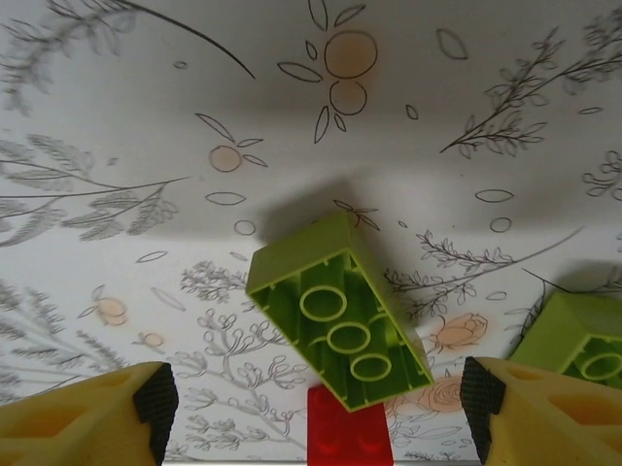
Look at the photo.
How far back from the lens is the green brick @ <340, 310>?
It's roughly 10.7 centimetres from the lens.

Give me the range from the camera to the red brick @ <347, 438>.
Estimated at 14.1 centimetres.

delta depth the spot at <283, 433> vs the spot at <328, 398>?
Close to 2.8 centimetres.

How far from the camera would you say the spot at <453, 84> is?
9.5 centimetres.

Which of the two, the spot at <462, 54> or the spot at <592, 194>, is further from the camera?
The spot at <592, 194>, by depth.

